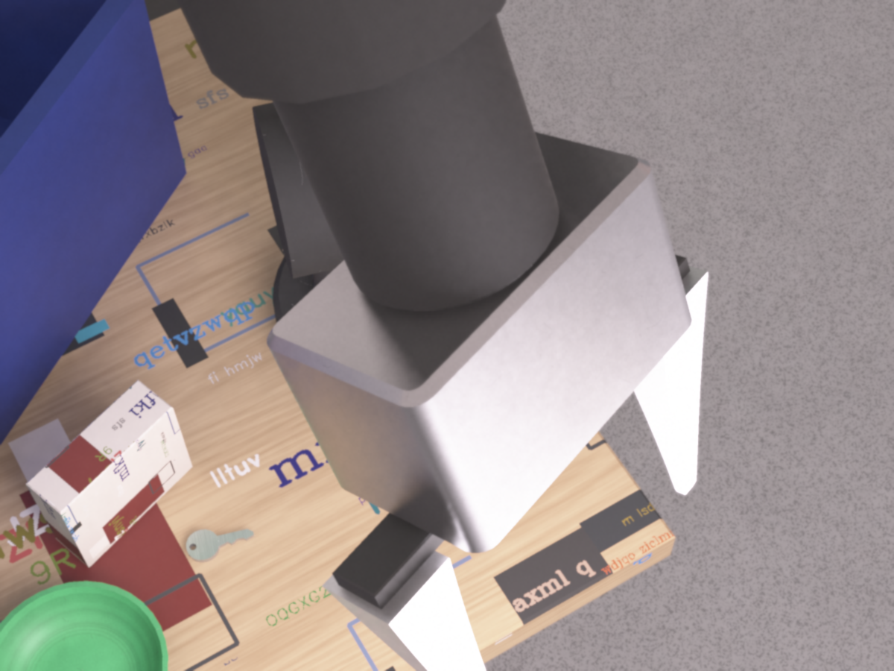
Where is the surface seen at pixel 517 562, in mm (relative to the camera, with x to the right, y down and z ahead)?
(39, 127, 871)

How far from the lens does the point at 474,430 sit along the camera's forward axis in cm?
36.0

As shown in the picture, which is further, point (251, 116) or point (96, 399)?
point (251, 116)

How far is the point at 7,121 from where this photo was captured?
1029 millimetres

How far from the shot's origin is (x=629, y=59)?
1881mm

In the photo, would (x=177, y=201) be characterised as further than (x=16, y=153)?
Yes

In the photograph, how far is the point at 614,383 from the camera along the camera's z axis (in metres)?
0.395

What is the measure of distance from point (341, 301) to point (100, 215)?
22.61 inches

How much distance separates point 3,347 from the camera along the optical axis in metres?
0.870

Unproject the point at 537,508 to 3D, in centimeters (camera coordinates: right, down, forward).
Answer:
(5.2, 9.9, 88.8)

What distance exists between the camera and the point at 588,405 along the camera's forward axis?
1.280 ft

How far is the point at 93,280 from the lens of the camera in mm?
943

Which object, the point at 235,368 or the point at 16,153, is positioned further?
the point at 235,368

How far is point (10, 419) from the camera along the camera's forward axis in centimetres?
91.0

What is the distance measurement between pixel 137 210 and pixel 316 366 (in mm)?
625

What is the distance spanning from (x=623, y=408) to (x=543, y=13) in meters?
0.556

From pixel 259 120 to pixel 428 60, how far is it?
1.607ft
